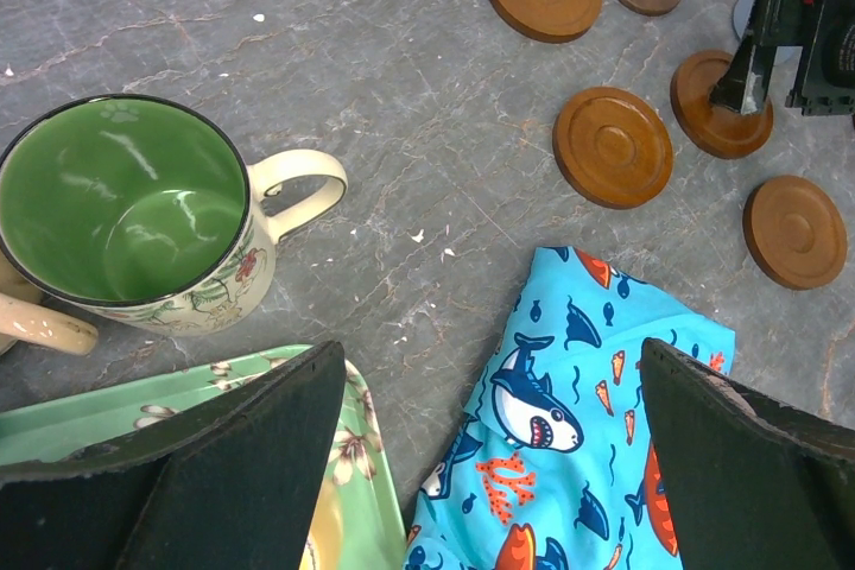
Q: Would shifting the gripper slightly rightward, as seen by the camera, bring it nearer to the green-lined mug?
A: no
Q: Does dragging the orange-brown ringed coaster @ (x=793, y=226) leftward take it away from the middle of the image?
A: no
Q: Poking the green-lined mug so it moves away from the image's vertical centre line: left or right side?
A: right
